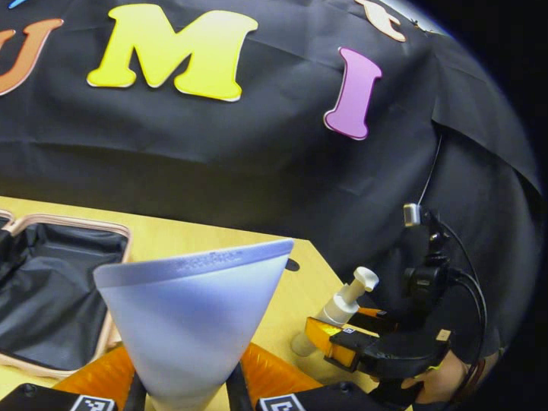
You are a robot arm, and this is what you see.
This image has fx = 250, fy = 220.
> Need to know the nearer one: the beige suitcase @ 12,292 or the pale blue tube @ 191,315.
pale blue tube
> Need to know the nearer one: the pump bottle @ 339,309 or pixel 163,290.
pixel 163,290
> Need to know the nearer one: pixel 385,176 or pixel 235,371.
pixel 235,371
